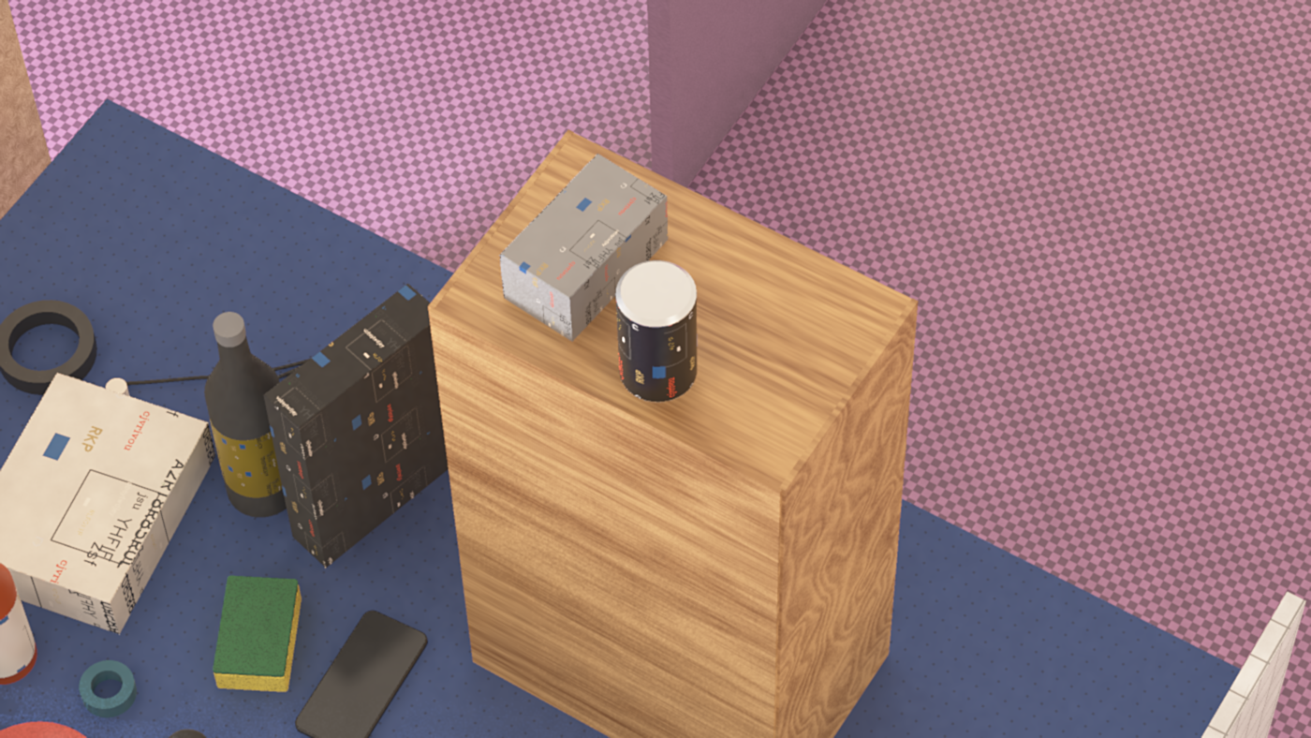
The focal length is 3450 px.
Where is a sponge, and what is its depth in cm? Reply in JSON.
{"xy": [257, 633], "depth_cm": 346.4}
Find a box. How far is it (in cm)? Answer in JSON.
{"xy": [96, 498], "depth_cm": 352.2}
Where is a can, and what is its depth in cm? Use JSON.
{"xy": [656, 331], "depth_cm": 281.1}
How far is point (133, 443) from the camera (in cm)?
355.8
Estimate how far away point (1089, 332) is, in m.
4.71
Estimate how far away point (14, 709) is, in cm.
346.3
